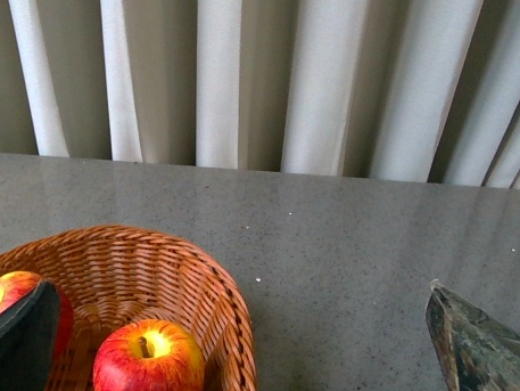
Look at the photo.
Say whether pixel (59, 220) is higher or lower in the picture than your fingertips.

Higher.

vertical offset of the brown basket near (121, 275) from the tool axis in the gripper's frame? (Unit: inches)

8.1 inches down.

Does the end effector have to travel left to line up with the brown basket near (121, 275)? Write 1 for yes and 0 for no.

1

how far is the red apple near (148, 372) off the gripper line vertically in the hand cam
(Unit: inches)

6.2 inches down.

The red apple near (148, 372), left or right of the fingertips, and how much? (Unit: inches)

1.5 inches left.

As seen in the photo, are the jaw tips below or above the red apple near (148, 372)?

Above.

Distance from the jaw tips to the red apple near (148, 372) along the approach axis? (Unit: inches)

4.3 inches.

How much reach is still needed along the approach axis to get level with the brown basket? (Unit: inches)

10.3 inches.

